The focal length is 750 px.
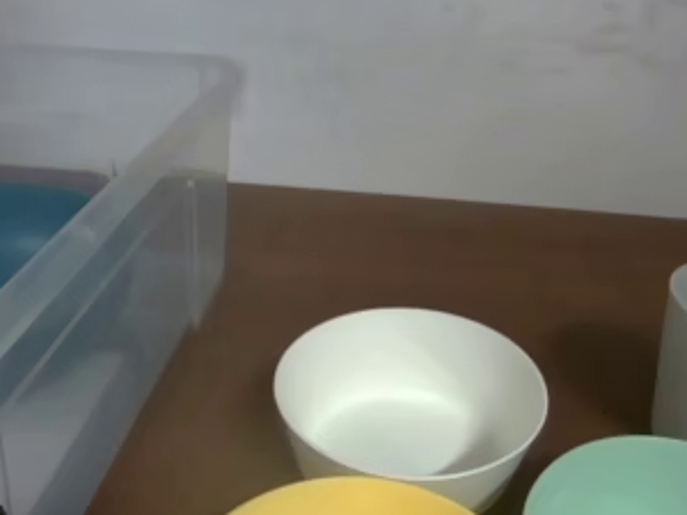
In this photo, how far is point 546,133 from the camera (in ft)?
1.910

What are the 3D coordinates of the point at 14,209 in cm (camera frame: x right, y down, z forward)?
(-20.1, -2.9, 46.6)

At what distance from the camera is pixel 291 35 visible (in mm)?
576

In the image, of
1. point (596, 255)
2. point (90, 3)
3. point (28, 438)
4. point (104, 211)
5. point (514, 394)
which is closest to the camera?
point (28, 438)

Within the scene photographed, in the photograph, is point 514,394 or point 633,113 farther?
point 633,113

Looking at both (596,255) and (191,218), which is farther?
(596,255)

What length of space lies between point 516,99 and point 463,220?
0.102 metres

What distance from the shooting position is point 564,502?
0.945 feet

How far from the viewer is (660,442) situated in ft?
0.954

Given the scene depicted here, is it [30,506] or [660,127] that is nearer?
[30,506]

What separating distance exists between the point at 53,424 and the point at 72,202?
0.228m

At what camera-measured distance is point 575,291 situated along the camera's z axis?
492 millimetres

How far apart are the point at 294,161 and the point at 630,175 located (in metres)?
0.274

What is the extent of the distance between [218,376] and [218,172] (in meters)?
0.115

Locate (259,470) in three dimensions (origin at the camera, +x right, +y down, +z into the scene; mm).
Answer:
(-38, 98, 342)

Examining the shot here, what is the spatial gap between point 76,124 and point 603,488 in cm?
36.9

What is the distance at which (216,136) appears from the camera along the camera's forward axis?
16.18 inches

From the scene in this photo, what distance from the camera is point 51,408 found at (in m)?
0.257

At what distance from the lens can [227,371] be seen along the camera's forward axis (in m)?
0.407

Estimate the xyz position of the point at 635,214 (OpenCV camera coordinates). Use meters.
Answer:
(0.242, -0.036, 0.603)

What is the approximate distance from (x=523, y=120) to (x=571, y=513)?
1.186ft

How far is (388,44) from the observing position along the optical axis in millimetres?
568

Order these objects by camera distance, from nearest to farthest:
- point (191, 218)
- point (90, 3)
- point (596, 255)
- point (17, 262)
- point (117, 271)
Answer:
point (117, 271)
point (191, 218)
point (17, 262)
point (596, 255)
point (90, 3)
